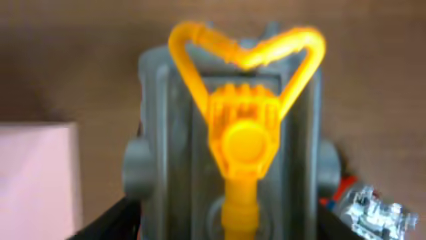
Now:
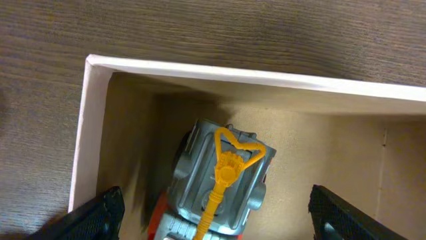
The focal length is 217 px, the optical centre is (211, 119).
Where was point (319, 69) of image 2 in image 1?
[24, 84]
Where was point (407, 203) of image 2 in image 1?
[102, 175]
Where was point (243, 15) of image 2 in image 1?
out of view
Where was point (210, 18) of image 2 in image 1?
out of view
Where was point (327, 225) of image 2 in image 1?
on the gripper
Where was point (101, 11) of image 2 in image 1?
out of view
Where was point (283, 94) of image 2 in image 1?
out of view
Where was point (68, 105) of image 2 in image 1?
out of view
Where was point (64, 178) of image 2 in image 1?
out of view
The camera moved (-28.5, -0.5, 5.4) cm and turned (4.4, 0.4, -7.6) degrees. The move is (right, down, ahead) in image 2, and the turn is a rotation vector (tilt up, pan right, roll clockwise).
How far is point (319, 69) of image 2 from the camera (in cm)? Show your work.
Same point in image 1: (24, 84)
Lens distortion: small
With the camera's turn undone = (24, 84) rotated by (-4.4, -0.4, 7.6) degrees = (29, 76)
Parallax in x = 29 - 319 = -290 px
Pixels from centre = 29 - 211 = -182 px
Depth = (focal length * move right - pixels from centre * move ahead) / parallax = (217 * (-28.5) - (-182) * 5.4) / (-290) = (-6184.5 - (-982.8)) / (-290) = -5201.7 / (-290) = 17.9 cm
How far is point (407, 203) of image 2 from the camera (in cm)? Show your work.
Same point in image 1: (102, 175)
Lens distortion: small
With the camera's turn undone = (102, 175) rotated by (-4.4, -0.4, 7.6) degrees = (90, 178)
Parallax in x = 90 - 407 = -317 px
Pixels from centre = 90 - 211 = -121 px
Depth = (focal length * move right - pixels from centre * move ahead) / parallax = (217 * (-28.5) - (-121) * 5.4) / (-317) = (-6184.5 - (-653.4)) / (-317) = -5531.1 / (-317) = 17.4 cm
